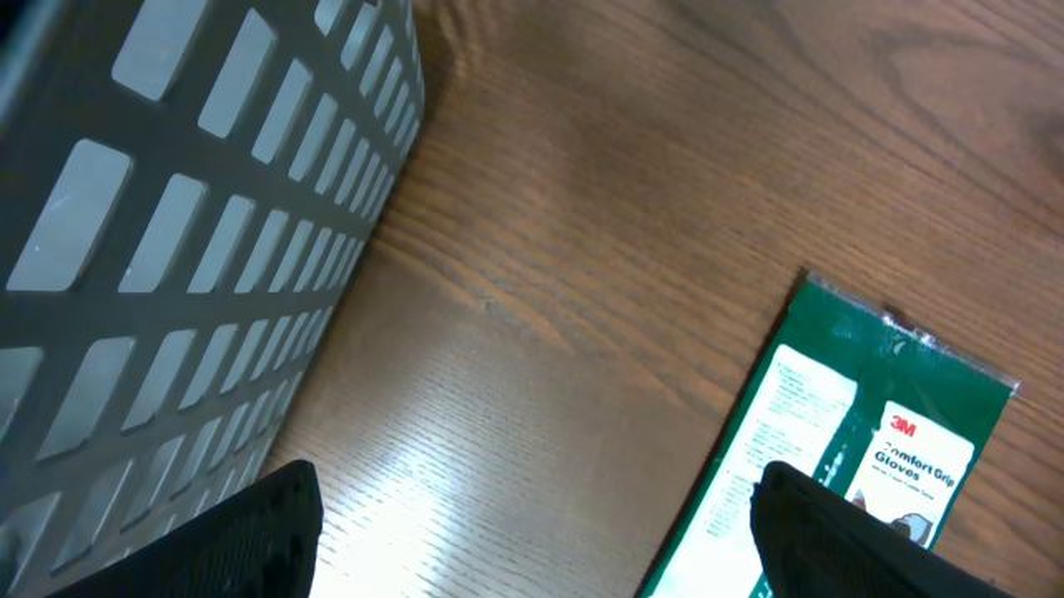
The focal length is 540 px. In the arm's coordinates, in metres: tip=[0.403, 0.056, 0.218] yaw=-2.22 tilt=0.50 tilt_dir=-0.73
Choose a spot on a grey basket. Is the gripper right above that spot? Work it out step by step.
Grey basket: pixel (211, 117)
Where the gripper would land: (518, 372)
Offset right in the picture ≈ -0.066 m
Offset up in the picture ≈ 0.072 m
Picture right, in the arm's axes = (cos(yaw), sin(yaw)) = (cos(-2.22), sin(-2.22)) = (-0.605, -0.797)
Picture up, in the arm's axes = (-sin(yaw), cos(yaw)) = (0.797, -0.605)
Move = offset right × picture right + offset up × picture up = -0.066 × (-0.605, -0.797) + 0.072 × (0.797, -0.605) = (0.097, 0.009) m
New position = tip + move = (0.403, 0.056) + (0.097, 0.009) = (0.500, 0.065) m
Distance to move = √(0.097² + 0.009²) = 0.097 m
Lined up (within 0.02 m)? 0.097 ≥ 0.02, so no
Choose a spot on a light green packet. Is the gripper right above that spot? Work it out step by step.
Light green packet: pixel (870, 407)
Where the gripper would land: (518, 372)
Offset right in the picture ≈ 0.205 m
Offset up in the picture ≈ -0.019 m
Picture right, in the arm's axes = (cos(yaw), sin(yaw)) = (cos(-2.22), sin(-2.22)) = (-0.605, -0.797)
Picture up, in the arm's axes = (-sin(yaw), cos(yaw)) = (0.797, -0.605)
Move = offset right × picture right + offset up × picture up = 0.205 × (-0.605, -0.797) + (-0.019) × (0.797, -0.605) = (-0.139, -0.152) m
New position = tip + move = (0.403, 0.056) + (-0.139, -0.152) = (0.264, -0.096) m
Distance to move = √((-0.139)² + (-0.152)²) = 0.206 m
Lined up (within 0.02 m)? 0.206 ≥ 0.02, so no
